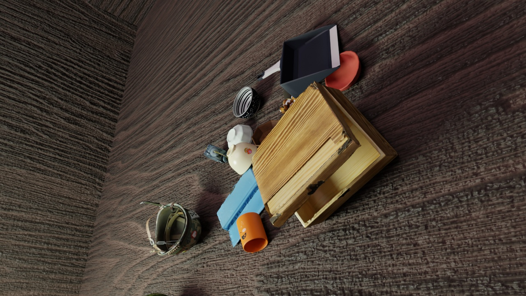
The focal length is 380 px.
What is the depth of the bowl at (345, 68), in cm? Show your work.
Endpoints: (355, 52), (333, 88)
Actual span ≈ 11.9 cm
Span in pixels = √((355 - 333)² + (88 - 52)²) = 42 px
Depth = focal length × actual span / span in pixels = 380 × 11.9 / 42 = 107.7 cm
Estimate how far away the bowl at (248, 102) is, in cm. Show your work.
Endpoints: (246, 86), (246, 118)
Actual span ≈ 12.0 cm
Span in pixels = 118 - 86 = 32 px
Depth = focal length × actual span / span in pixels = 380 × 12.0 / 32 = 142.5 cm
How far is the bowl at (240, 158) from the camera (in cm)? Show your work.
Endpoints: (241, 142), (241, 175)
Actual span ≈ 11.4 cm
Span in pixels = 175 - 142 = 33 px
Depth = focal length × actual span / span in pixels = 380 × 11.4 / 33 = 131.3 cm
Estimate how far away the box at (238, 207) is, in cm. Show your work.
Endpoints: (251, 168), (233, 246)
Actual span ≈ 27.2 cm
Span in pixels = √((251 - 233)² + (246 - 168)²) = 80 px
Depth = focal length × actual span / span in pixels = 380 × 27.2 / 80 = 129.2 cm
